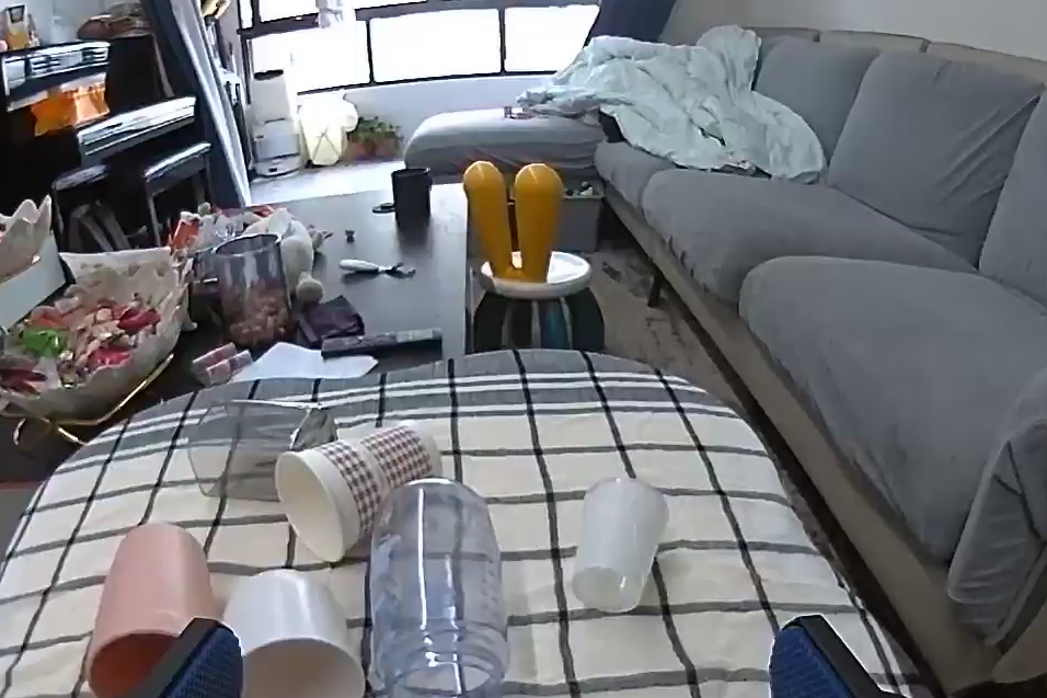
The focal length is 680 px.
With left and right reversed by mistake, which of the pink cup at x=158, y=590 or the white cup at x=620, y=511 would be picked as 'the one on the left'? the white cup
Nudging the pink cup at x=158, y=590 so it sits further from the image's vertical centre line means moving it which way, left or right? left
Reading the image from left to right, which do you come to first, the white cup at x=620, y=511 or the red-checked paper cup at x=334, y=491? the red-checked paper cup
